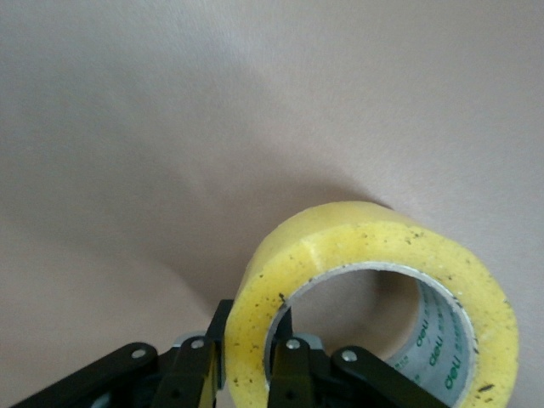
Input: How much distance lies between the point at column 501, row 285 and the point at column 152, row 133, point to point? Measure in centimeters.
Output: Approximately 20.6 cm.
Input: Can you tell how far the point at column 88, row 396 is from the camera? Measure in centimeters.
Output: Approximately 9.2 cm.
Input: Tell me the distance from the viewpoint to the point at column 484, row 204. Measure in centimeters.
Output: Approximately 17.3 cm.
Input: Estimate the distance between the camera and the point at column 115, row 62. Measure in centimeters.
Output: Approximately 16.7 cm.
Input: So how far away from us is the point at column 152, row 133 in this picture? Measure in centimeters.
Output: Approximately 17.2 cm.
